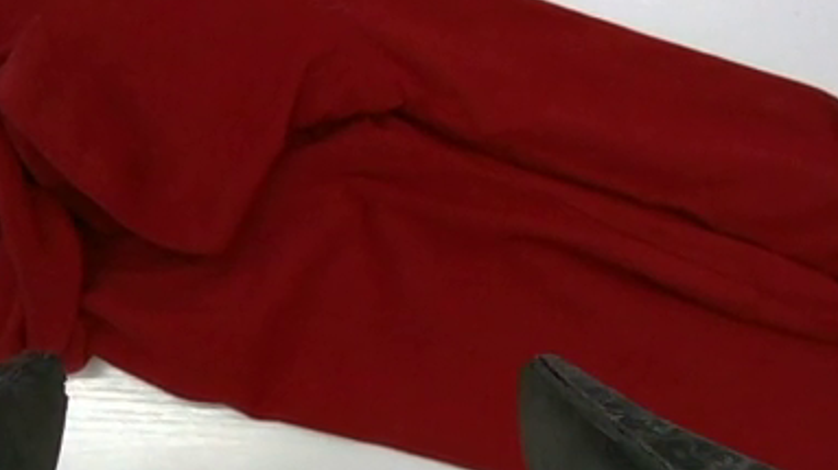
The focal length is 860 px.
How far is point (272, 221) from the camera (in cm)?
38.3
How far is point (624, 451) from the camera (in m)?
0.099
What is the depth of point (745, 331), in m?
0.395
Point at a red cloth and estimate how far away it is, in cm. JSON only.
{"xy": [307, 175], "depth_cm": 39.1}
